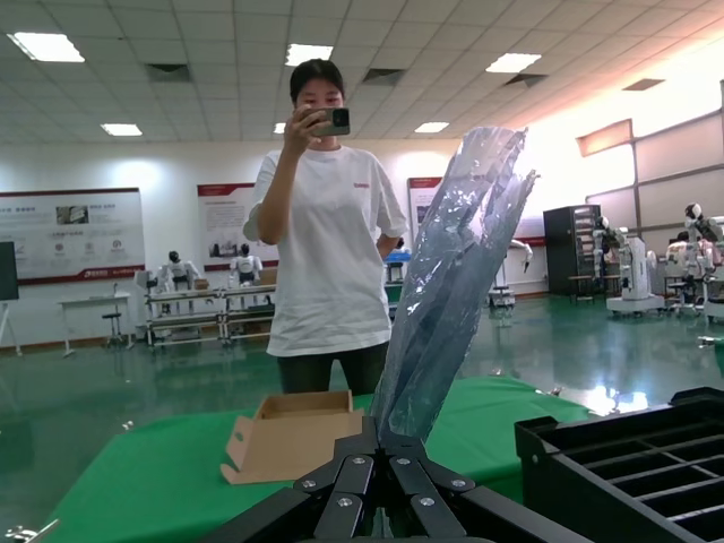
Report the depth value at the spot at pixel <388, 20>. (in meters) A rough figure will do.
The depth is 4.89 m.
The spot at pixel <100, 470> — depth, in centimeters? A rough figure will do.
97 cm, roughly.
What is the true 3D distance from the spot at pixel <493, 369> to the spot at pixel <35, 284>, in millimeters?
Straight line: 7677 mm.
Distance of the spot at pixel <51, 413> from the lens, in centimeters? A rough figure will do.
About 411 cm.
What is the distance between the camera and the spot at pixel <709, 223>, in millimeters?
Estimated at 5183 mm.
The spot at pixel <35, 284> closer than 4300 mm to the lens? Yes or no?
No.
